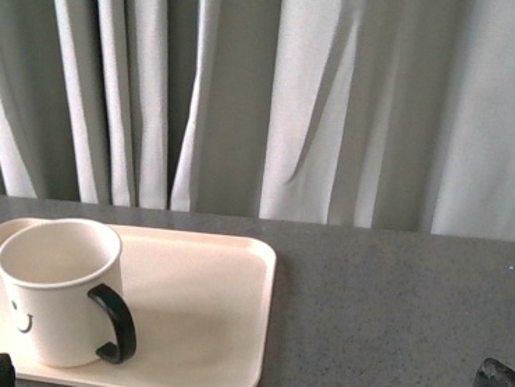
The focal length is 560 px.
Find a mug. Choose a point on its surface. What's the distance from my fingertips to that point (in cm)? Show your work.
Where the fingertips would meet: pixel (242, 373), depth ≈ 10.0 cm
Mug: pixel (57, 266), depth ≈ 46.9 cm
Forward = object depth − fingertip depth = 46.9 − 10.0 = 36.9 cm
Right of the fingertips ≈ -12.8 cm
Down from the fingertips ≈ -0.7 cm
Distance = √(forward² + right² + down²) = √(36.9² + (-12.8)² + (-0.7)²) = 39.1 cm
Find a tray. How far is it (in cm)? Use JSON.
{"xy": [196, 287], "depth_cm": 52.8}
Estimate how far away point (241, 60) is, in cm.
56.0
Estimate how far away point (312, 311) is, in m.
0.500
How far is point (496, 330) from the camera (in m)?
0.474
